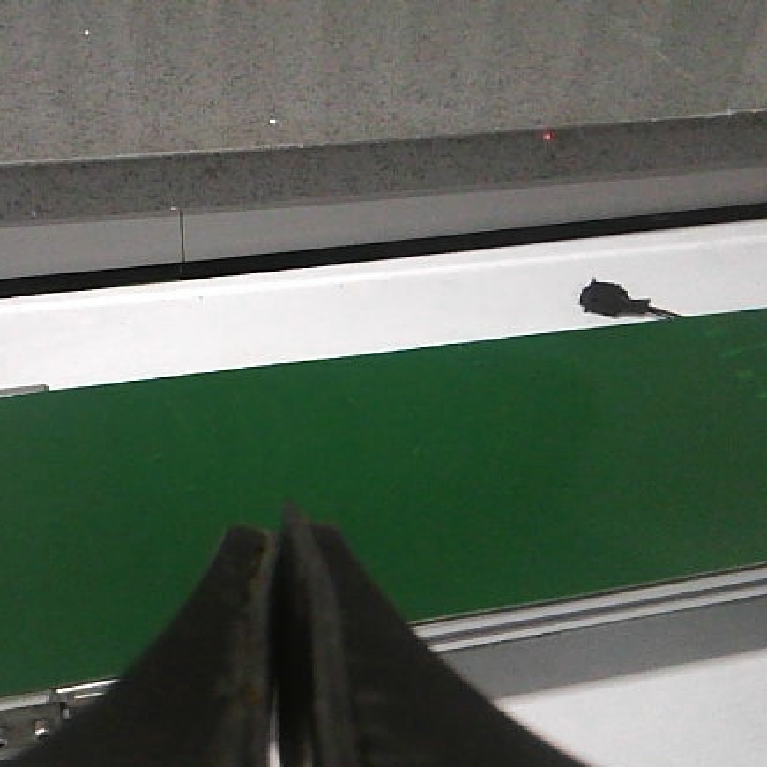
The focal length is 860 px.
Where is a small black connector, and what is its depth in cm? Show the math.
Pixel: (602, 298)
Opposite edges: (580, 293), (674, 312)
Apparent span = sqrt((674 - 580)^2 + (312 - 293)^2) = 96 px
Real span: about 6.3 cm
Distance = focal length * real span / apparent span = 860 * 6.3 / 96 = 56.4 cm
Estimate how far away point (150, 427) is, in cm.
39.0
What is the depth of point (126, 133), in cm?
53.2
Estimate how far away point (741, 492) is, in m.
0.370
